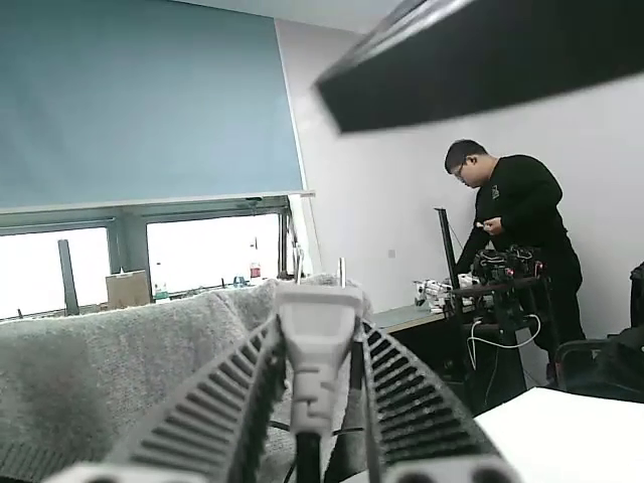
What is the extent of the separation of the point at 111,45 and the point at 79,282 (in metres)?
0.837

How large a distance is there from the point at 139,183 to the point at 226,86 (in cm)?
52.1

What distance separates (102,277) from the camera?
5.445ft

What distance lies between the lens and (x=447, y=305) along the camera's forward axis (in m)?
1.890

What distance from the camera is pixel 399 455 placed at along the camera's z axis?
0.083m

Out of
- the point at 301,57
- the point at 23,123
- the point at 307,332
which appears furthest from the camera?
the point at 301,57

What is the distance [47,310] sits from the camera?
1.601 meters

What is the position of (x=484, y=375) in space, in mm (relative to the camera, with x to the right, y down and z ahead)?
(672, 549, 1792)

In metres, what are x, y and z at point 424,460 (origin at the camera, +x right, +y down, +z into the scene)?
(0.019, 0.039, 0.080)

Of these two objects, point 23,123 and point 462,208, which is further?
point 462,208

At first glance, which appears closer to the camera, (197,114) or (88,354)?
(88,354)

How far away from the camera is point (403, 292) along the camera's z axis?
7.774 feet

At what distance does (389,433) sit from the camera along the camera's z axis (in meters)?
0.088

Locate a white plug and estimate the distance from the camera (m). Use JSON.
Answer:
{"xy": [314, 352], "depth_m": 0.117}

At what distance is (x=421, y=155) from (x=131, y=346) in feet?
7.413

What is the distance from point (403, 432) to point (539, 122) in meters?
2.296

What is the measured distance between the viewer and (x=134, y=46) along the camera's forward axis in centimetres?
163.3

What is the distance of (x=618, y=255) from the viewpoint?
1845 mm
